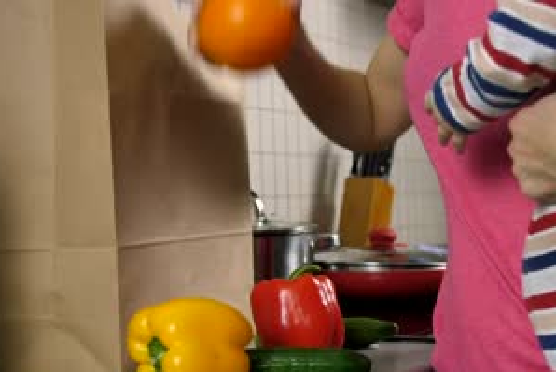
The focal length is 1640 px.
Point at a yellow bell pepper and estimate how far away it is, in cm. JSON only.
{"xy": [189, 352], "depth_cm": 135.5}
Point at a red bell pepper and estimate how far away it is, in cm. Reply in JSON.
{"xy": [297, 311], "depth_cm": 152.8}
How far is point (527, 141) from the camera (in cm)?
127.2
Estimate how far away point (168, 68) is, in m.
1.493
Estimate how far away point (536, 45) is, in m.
1.219
